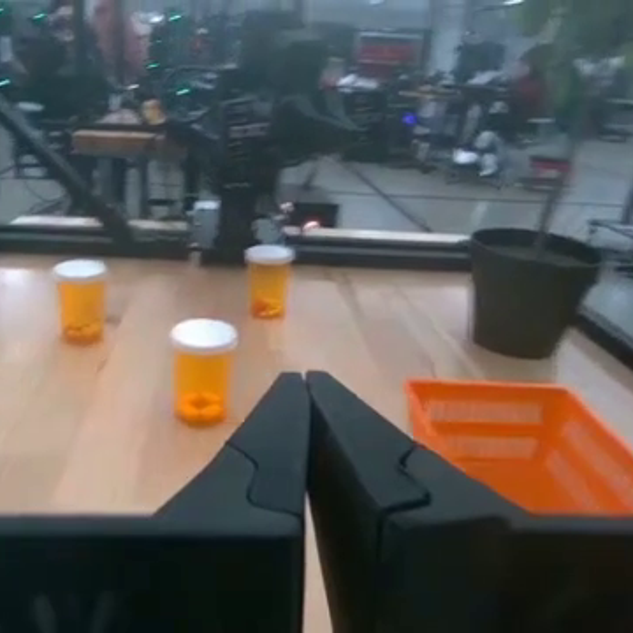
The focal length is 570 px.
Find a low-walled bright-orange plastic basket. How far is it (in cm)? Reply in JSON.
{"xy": [519, 433], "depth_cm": 37.4}
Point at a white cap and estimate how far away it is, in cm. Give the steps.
Location: (203, 336)
Endpoints: (171, 336), (236, 336)
Size in pixels = 236 - 171 = 65 px
Real size ≈ 4.5 cm
Depth = focal length · real size / size in pixels = 570 · 4.5 / 65 = 39.5 cm
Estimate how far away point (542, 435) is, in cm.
37.3
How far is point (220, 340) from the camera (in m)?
0.394
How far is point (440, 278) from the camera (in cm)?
71.3
